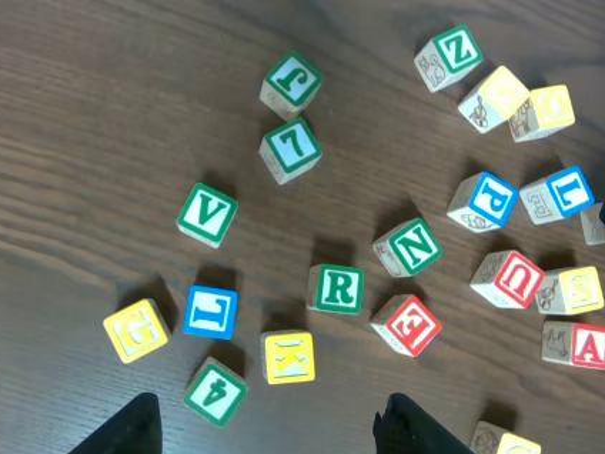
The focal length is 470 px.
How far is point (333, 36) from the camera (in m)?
0.346
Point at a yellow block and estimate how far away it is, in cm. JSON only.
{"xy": [139, 333], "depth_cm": 28.1}
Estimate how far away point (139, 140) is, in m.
0.321
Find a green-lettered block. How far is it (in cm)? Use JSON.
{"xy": [217, 387], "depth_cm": 28.4}
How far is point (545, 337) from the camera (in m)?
0.342
